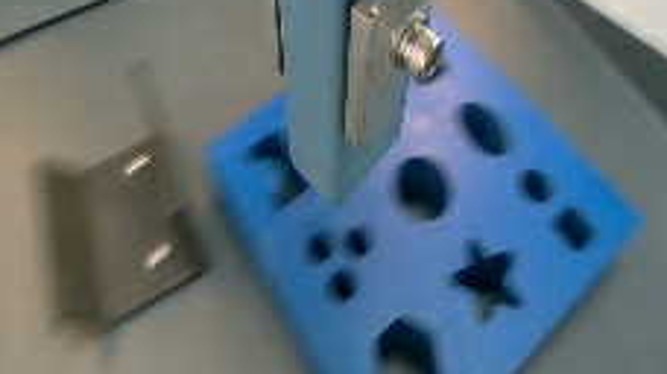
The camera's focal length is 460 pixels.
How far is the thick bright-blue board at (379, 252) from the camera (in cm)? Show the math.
Actual span ≈ 23.1 cm
Edges: (294, 334), (532, 106)
Span in pixels = √((532 − 294)² + (334 − 106)²) = 330 px
Distance from the camera = focal length × actual span / span in pixels = 460 × 23.1 / 330 = 32.2 cm
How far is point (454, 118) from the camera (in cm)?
36.3
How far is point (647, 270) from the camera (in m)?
0.351
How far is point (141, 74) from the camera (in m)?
0.469
